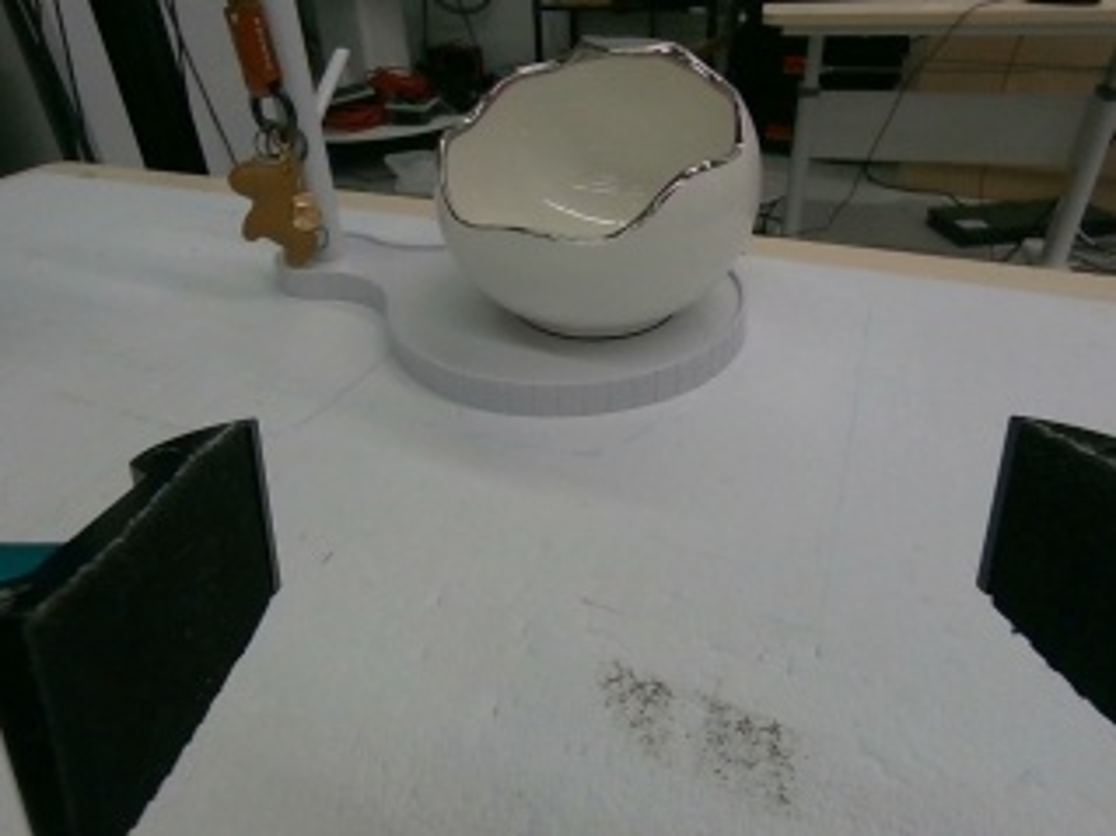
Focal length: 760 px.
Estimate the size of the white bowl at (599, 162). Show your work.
Actual span ≈ 12.6 cm
Edges: (439, 190), (757, 190)
Apparent span = 757 − 439 = 318 px
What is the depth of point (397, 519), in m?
0.257
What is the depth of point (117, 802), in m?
0.061
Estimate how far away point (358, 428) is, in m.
0.302
